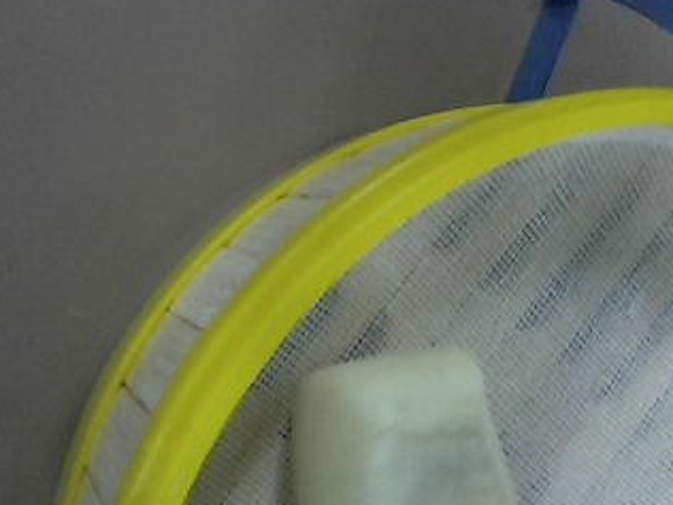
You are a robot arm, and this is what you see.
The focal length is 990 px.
How far does the camera sit from the surface at (135, 337)?
A. 3.8 cm B. 11.8 cm C. 20.7 cm D. 6.7 cm
Answer: C. 20.7 cm
distance camera the surface at (512, 165)
A. 21.0 cm B. 44.9 cm C. 96.4 cm
Answer: A. 21.0 cm
If I'm looking through this camera, how far away is the surface at (69, 62)?
A. 20.5 cm B. 6.6 cm C. 3.7 cm D. 11.6 cm
Answer: A. 20.5 cm
What's the depth of the surface at (231, 60) in this frame?
A. 21.8 cm B. 12.4 cm
Answer: A. 21.8 cm
What is the direct line distance between the surface at (512, 165) and the surface at (7, 450)?
A. 7.6 cm B. 12.2 cm
Answer: B. 12.2 cm
I'm checking: the surface at (407, 111) further than 17 cm from the camera?
A. Yes B. No
Answer: A. Yes
How far away does the surface at (7, 450) sit from the point where this was shot?
A. 11.1 cm B. 20.6 cm C. 6.0 cm
Answer: B. 20.6 cm
Report the depth value at the surface at (37, 128).
A. 20.4 cm B. 39.3 cm C. 10.5 cm D. 76.0 cm
Answer: A. 20.4 cm
